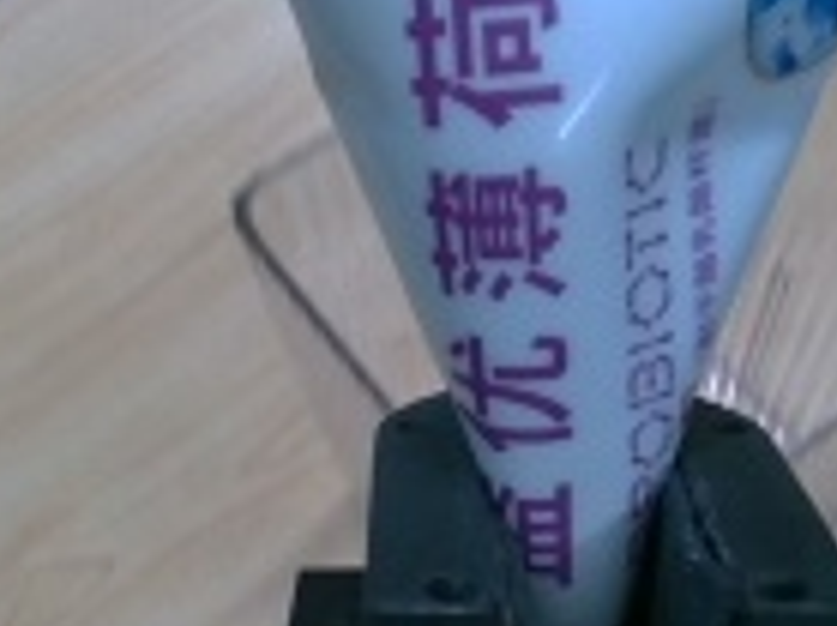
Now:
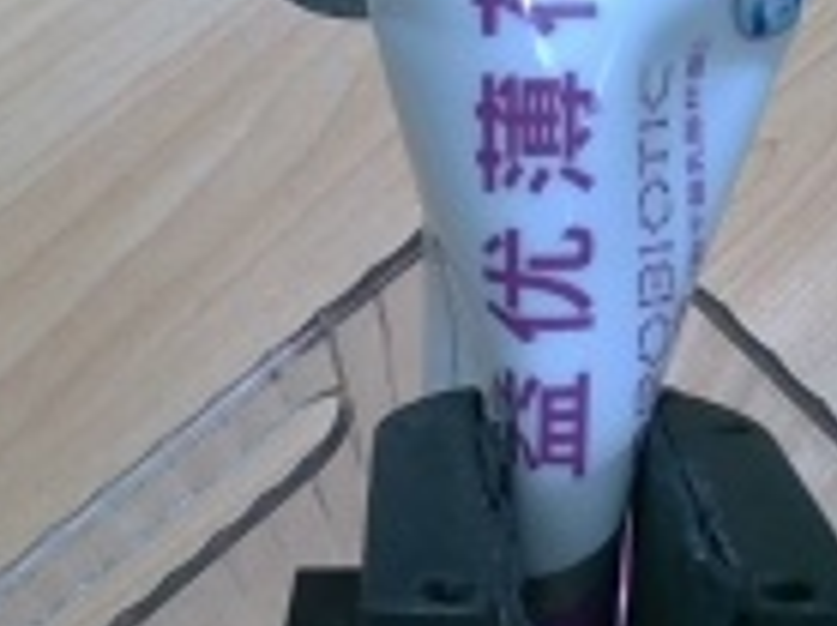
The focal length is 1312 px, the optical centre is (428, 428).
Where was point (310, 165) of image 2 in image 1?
hidden
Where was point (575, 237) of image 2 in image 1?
moved
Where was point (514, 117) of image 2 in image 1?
moved
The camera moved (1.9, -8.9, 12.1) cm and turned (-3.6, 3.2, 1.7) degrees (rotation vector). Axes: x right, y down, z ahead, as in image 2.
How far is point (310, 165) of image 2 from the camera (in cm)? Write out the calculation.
In image 1: hidden, so can't triangulate
Depth by eye ~ 26.1 cm
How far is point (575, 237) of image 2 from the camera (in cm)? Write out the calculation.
In image 1: it moved, so can't triangulate
Depth by eye ~ 8.1 cm
